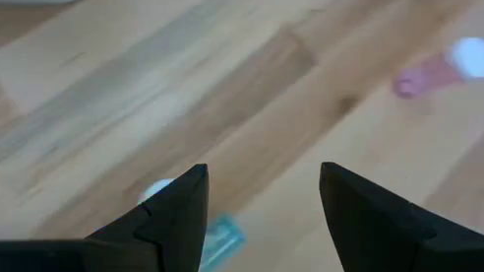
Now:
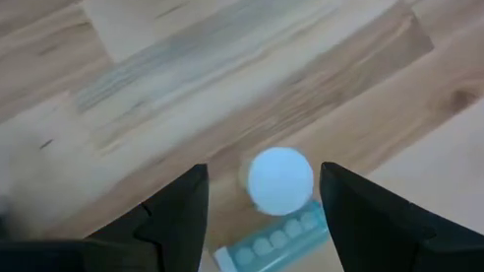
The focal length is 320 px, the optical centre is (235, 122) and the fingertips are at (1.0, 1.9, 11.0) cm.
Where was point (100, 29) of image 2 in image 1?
[5, 83]
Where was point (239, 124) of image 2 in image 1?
[151, 155]
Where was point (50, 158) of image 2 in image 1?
out of view
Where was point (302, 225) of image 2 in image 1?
[216, 237]
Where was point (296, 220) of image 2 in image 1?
[211, 233]
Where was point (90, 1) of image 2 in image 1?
out of view
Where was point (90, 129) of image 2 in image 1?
[8, 179]
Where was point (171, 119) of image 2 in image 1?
[87, 159]
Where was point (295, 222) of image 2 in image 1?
[210, 235]
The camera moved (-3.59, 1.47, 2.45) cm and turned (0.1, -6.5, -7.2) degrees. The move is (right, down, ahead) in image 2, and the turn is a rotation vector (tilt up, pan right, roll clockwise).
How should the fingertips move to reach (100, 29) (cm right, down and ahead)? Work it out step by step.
Same point in image 1: (5, 83)
Lens distortion: small
With the camera's turn undone = (5, 83) rotated by (-0.1, 6.5, 7.2) degrees = (62, 62)
Shift in x = 62 - 100 = -38 px
Pixels from centre = 62 - 235 = -173 px
Depth = (focal length * move right - pixels from centre * move ahead) / shift = (320 * (-3.59) - (-173) * 2.45) / (-38) = (-1148.8 - (-423.85)) / (-38) = -724.95 / (-38) = 19.1 cm
Right of the camera = (x - centre x) * depth / focal length = (100 - 235) * 19.1 / 320 = -8.1 cm
Down from the camera = (y - centre y) * depth / focal length = (29 - 122) * 19.1 / 320 = -5.6 cm
From the fingertips = (right, down, depth) - fingertips = (-8.1, -5.6, 19.1) - (1.0, 1.9, 11.0) = (-9.1, -7.5, 8.1) cm
Is that point where the fingertips would close? no
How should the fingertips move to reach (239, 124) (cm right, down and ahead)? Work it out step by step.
Same point in image 1: (151, 155)
Lens distortion: small
With the camera's turn undone = (151, 155) rotated by (-0.1, 6.5, 7.2) degrees = (185, 146)
Shift in x = 185 - 239 = -54 px
Pixels from centre = 185 - 235 = -50 px
Depth = (focal length * move right - pixels from centre * move ahead) / shift = (320 * (-3.59) - (-50) * 2.45) / (-54) = (-1148.8 - (-122.5)) / (-54) = -1026.3 / (-54) = 19.0 cm
Right of the camera = (x - centre x) * depth / focal length = (239 - 235) * 19.0 / 320 = 0.2 cm
Down from the camera = (y - centre y) * depth / focal length = (124 - 122) * 19.0 / 320 = 0.1 cm
From the fingertips = (right, down, depth) - fingertips = (0.2, 0.1, 19.0) - (1.0, 1.9, 11.0) = (-0.8, -1.8, 8.0) cm
Is that point where the fingertips would close? no
